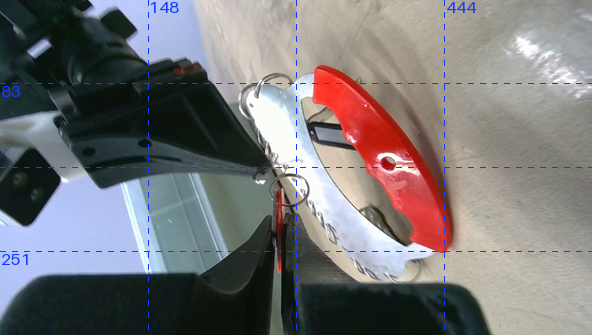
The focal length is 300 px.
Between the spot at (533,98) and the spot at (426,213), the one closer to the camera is the spot at (533,98).
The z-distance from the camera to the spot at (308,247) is 101 mm.
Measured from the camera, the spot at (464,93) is 120 mm away.
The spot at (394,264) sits 193 mm from the camera.
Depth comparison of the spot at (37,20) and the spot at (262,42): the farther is the spot at (262,42).
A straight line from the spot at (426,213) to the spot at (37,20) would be 288 mm long.
